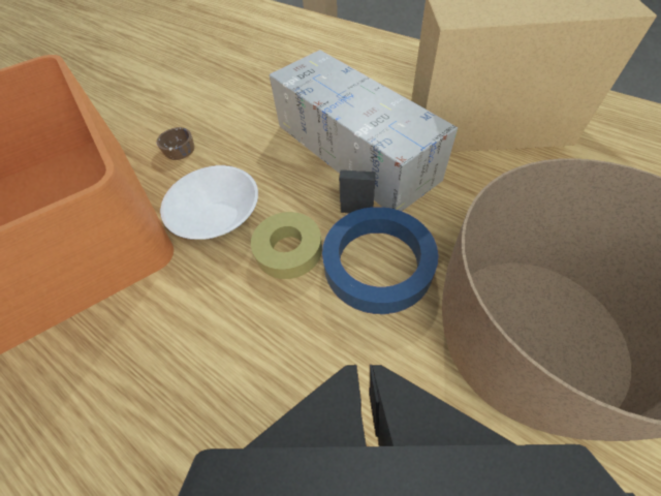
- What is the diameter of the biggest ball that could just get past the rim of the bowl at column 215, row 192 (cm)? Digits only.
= 10
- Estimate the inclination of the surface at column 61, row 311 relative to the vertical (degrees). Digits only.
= 0
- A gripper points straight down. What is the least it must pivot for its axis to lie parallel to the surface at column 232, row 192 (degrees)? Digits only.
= 49
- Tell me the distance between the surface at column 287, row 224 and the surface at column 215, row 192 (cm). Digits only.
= 11
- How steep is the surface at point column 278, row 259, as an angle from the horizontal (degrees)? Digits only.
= 0
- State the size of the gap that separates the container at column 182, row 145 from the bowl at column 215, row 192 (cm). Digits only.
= 7
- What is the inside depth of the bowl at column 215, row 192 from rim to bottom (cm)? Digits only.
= 3
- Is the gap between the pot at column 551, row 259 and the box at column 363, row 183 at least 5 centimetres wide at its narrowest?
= yes
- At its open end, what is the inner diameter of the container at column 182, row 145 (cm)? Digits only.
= 4
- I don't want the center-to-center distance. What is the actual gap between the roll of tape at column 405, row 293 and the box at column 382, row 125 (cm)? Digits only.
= 1
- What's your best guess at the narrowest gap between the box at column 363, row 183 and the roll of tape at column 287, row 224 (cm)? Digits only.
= 4
